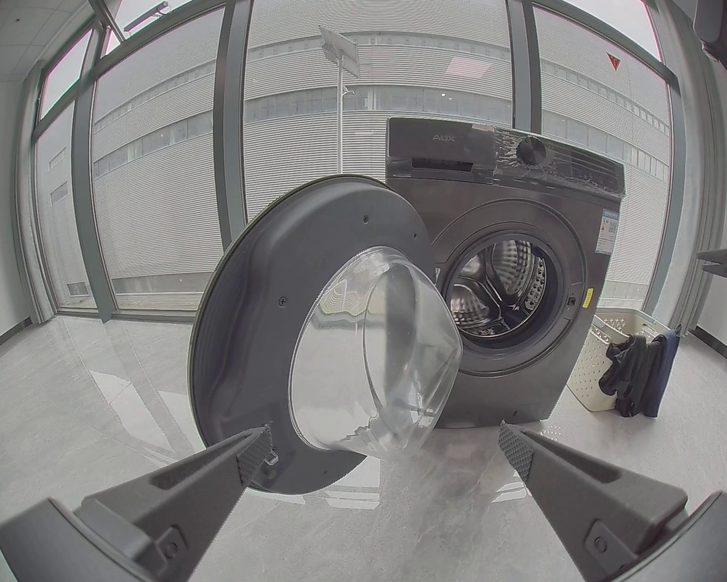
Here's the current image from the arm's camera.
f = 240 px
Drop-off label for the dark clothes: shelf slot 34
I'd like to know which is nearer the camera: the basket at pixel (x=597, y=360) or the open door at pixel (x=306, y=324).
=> The open door
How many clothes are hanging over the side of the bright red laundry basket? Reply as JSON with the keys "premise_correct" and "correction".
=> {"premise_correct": false, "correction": "The laundry basket is off-white, not bright red, and dark clothes hang over its side."}
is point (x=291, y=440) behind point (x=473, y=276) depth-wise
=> No
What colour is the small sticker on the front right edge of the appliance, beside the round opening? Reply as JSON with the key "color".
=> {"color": "yellow"}
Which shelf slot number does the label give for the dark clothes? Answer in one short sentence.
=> The label gives shelf slot 34.
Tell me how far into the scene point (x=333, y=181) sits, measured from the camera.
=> 0.23 metres
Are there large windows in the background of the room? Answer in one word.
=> Yes
